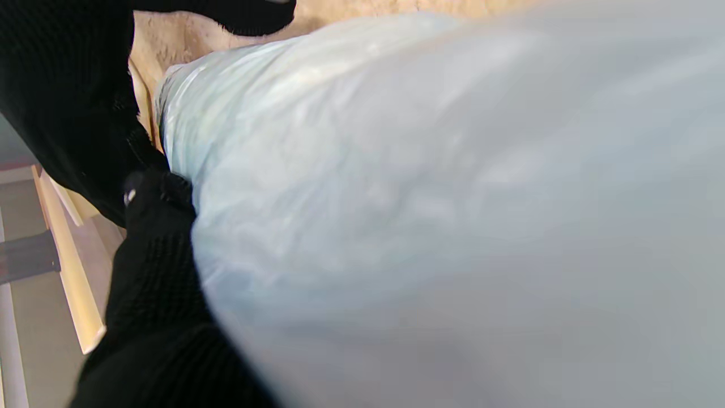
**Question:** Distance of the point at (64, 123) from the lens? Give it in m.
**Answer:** 0.109 meters

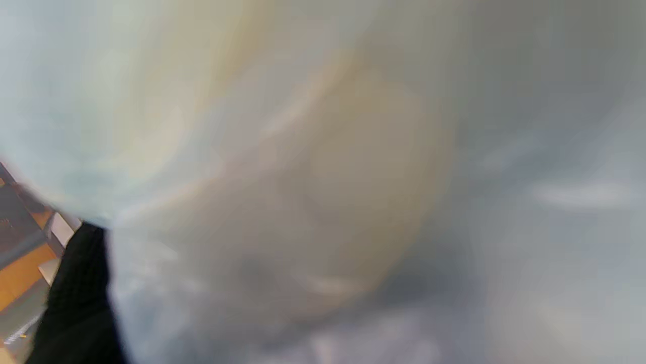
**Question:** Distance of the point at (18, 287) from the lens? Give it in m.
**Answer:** 0.449 meters

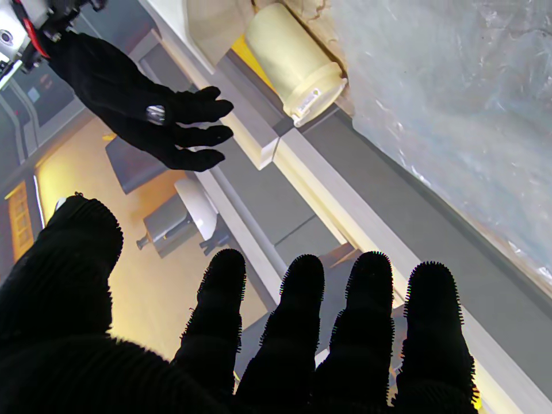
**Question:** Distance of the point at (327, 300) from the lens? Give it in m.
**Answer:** 0.440 meters

